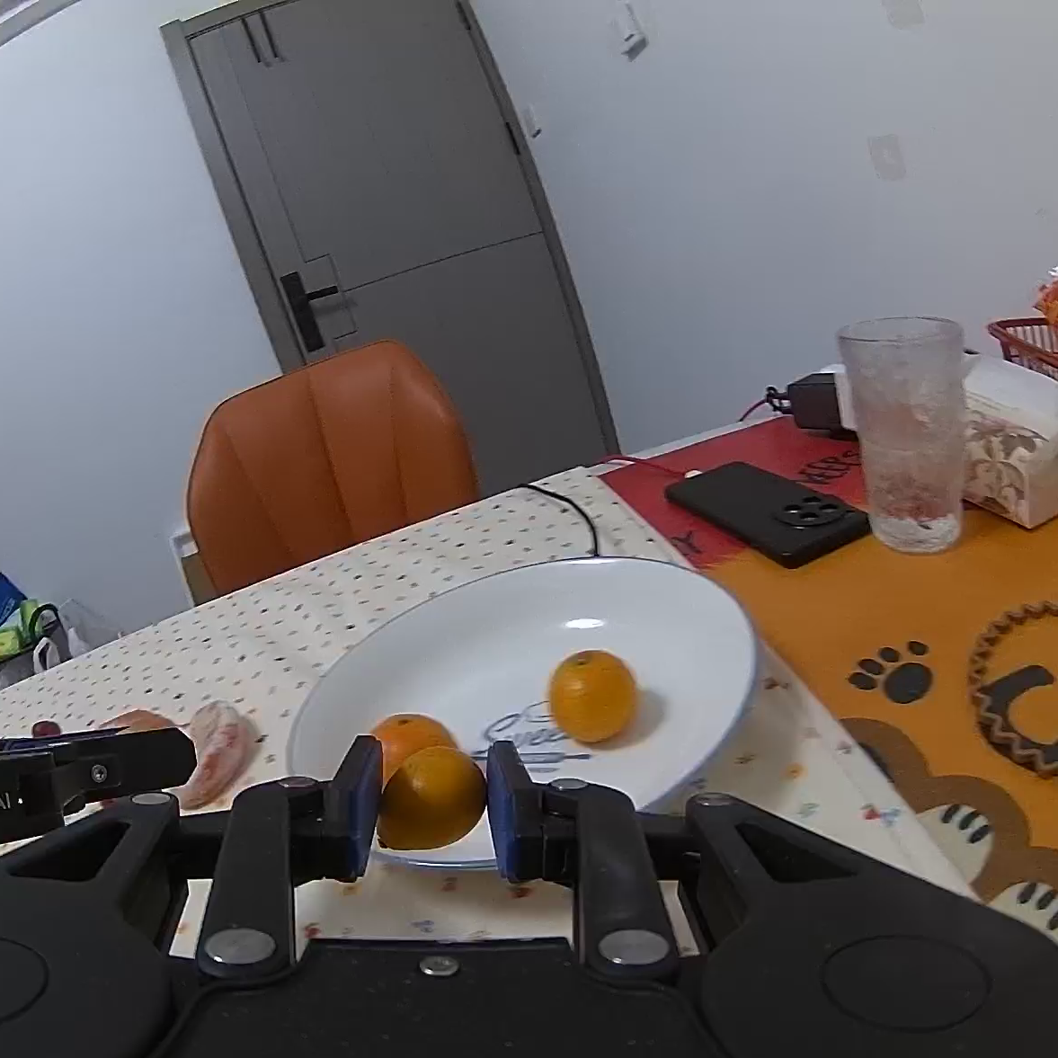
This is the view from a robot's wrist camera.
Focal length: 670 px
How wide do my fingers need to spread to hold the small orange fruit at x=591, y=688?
3.7 cm
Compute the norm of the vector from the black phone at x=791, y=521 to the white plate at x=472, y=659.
21.9 cm
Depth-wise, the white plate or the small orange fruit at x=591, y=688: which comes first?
the small orange fruit
